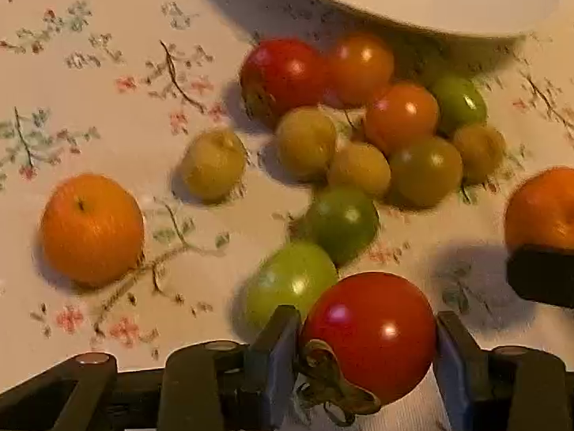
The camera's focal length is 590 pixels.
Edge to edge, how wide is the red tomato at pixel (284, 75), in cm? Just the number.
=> 3.8
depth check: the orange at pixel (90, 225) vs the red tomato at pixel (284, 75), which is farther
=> red tomato
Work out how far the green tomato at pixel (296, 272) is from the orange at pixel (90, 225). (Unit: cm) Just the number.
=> 6.8
